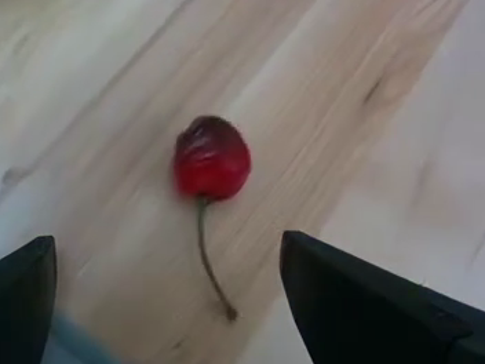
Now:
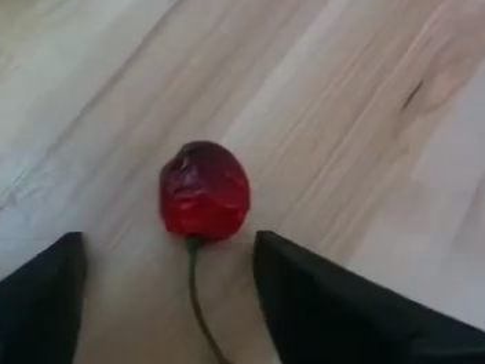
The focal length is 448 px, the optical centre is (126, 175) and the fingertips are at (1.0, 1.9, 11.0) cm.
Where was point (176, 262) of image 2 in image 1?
[186, 219]
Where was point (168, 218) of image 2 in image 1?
[182, 178]
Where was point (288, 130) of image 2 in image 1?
[276, 113]
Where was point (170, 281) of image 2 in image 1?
[180, 236]
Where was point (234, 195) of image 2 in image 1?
[239, 160]
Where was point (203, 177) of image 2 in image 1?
[214, 143]
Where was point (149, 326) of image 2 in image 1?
[162, 275]
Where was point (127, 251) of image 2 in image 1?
[143, 210]
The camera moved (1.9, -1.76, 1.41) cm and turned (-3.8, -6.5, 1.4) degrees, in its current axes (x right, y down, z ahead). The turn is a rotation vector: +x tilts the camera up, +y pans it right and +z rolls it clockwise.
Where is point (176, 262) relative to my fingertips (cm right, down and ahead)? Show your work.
Match in image 1: (186, 219)
Lens distortion: small
Without the rotation = (186, 219) rotated by (3.8, 6.5, -1.4) degrees = (239, 188)
Shift in y = 188 - 262 = -74 px
Pixels from centre = 188 - 175 = 13 px
Depth = (focal length * move down - pixels from centre * move ahead) / shift = (448 * (-1.76) - 13 * 1.41) / (-74) = (-788.48 - 18.33) / (-74) = -806.81 / (-74) = 10.9 cm
Right of the camera = (x - centre x) * depth / focal length = (176 - 126) * 10.9 / 448 = 1.2 cm
Down from the camera = (y - centre y) * depth / focal length = (262 - 175) * 10.9 / 448 = 2.1 cm
Offset = (right, down, depth) - fingertips = (1.2, 2.1, 10.9) - (1.0, 1.9, 11.0) = (0.2, 0.2, -0.1) cm
Would the fingertips close on that exact spot? yes
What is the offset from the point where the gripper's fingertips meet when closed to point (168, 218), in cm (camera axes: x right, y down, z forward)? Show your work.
Match in image 1: (182, 178)
Lens distortion: small
Without the rotation = (182, 178) rotated by (3.8, 6.5, -1.4) degrees = (234, 146)
Shift in y = 146 - 218 = -72 px
Pixels from centre = 146 - 175 = -29 px
Depth = (focal length * move down - pixels from centre * move ahead) / shift = (448 * (-1.76) - (-29) * 1.41) / (-72) = (-788.48 - (-40.89)) / (-72) = -747.59 / (-72) = 10.4 cm
Right of the camera = (x - centre x) * depth / focal length = (168 - 126) * 10.4 / 448 = 1.0 cm
Down from the camera = (y - centre y) * depth / focal length = (218 - 175) * 10.4 / 448 = 1.0 cm
Offset = (right, down, depth) - fingertips = (1.0, 1.0, 10.4) - (1.0, 1.9, 11.0) = (0.0, -0.9, -0.6) cm
Would the fingertips close on that exact spot? maybe
